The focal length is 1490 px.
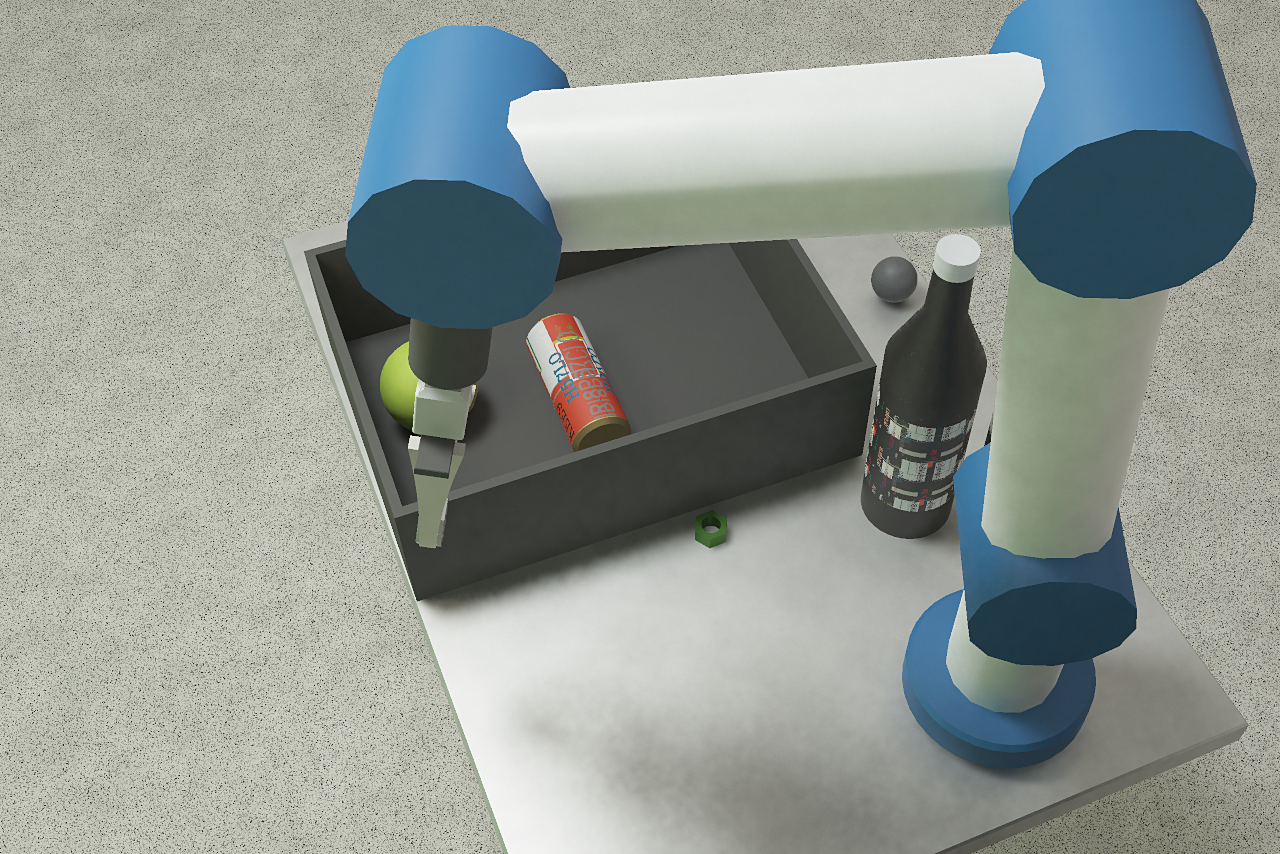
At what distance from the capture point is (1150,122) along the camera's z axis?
0.64 m

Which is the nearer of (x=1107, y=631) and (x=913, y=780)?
(x=1107, y=631)

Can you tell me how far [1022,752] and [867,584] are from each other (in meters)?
0.19

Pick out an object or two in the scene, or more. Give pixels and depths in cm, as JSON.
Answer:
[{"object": "ball", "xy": [894, 279], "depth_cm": 136.6}, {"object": "nut", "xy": [710, 521], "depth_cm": 124.3}]

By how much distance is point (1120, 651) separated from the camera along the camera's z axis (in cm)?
116.8

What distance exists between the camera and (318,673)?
1.92 m

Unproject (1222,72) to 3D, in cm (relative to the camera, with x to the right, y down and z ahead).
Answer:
(27.5, -16.7, 70.3)

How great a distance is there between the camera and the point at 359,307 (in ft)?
4.43

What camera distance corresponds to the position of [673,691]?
1.15 m

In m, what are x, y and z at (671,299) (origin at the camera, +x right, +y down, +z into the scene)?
(0.030, -0.120, 1.402)

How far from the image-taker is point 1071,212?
0.68 m

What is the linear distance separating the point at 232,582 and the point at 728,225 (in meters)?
1.43

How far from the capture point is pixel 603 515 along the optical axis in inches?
47.78

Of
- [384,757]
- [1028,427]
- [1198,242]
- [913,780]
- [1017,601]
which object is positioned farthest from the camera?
[384,757]

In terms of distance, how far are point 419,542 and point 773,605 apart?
33.7 cm

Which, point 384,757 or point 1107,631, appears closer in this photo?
point 1107,631

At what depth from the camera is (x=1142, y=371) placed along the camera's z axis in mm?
810

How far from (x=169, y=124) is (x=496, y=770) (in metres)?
1.80
